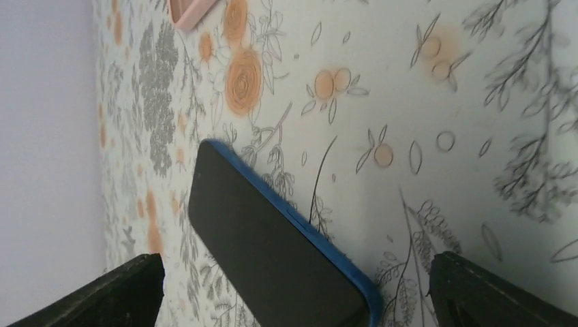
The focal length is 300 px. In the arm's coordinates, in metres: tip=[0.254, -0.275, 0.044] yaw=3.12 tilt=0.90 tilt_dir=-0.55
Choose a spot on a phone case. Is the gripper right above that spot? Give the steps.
Phone case: pixel (356, 276)
Where the gripper would land: (364, 244)
Offset right in the picture ~ -0.001 m
Offset up in the picture ~ -0.013 m
Picture right, in the arm's axes = (cos(yaw), sin(yaw)) = (cos(3.12), sin(3.12)) = (-1.000, 0.022)
Picture up, in the arm's axes = (-sin(yaw), cos(yaw)) = (-0.022, -1.000)
Move = offset right * picture right + offset up * picture up = -0.001 * (-1.000, 0.022) + (-0.013) * (-0.022, -1.000) = (0.001, 0.013) m
Target = tip + move = (0.254, -0.275) + (0.001, 0.013) = (0.255, -0.262) m
Length of the move = sqrt(0.001**2 + 0.013**2) = 0.013 m
Lined up (within 0.02 m)? 0.013 < 0.02, so yes
